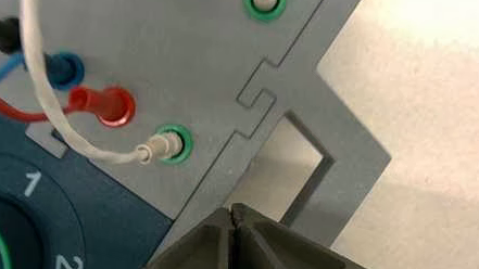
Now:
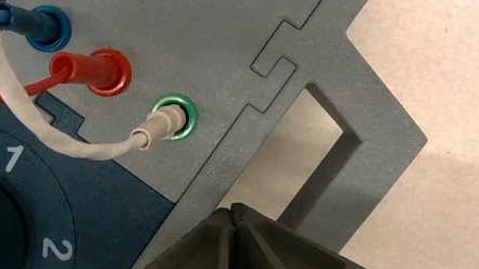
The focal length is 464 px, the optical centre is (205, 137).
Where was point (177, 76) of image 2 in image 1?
[174, 108]
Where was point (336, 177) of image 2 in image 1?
[314, 192]
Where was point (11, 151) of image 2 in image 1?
[30, 177]
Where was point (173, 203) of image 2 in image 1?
[172, 220]
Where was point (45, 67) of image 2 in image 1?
[65, 99]
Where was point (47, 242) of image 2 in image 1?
[60, 259]
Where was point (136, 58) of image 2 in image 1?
[139, 94]
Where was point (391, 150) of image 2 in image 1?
[360, 167]
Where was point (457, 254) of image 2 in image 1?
out of view
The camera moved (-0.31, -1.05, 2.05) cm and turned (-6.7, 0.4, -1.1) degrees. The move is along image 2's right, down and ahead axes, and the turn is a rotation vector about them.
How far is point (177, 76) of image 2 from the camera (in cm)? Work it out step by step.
In image 1: (174, 108)
Lens distortion: small
With the camera's turn undone = (174, 108) rotated by (6.7, -0.4, 1.1) degrees = (171, 52)
Parallax in y = 52 - 76 = -24 px
Pixels from centre = 52 - 137 = -85 px
Depth = (focal length * move down - pixels from centre * move ahead) / parallax = (464 * (-1.05) - (-85) * 2.05) / (-24) = (-487.2 - (-174.25)) / (-24) = -312.95 / (-24) = 13.0 cm
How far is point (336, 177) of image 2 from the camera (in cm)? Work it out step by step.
In image 1: (314, 192)
Lens distortion: small
With the camera's turn undone = (314, 192) rotated by (6.7, -0.4, 1.1) degrees = (309, 139)
Parallax in y = 139 - 177 = -38 px
Pixels from centre = 139 - 137 = 2 px
Depth = (focal length * move down - pixels from centre * move ahead) / parallax = (464 * (-1.05) - 2 * 2.05) / (-38) = (-487.2 - 4.1) / (-38) = -491.3 / (-38) = 12.9 cm
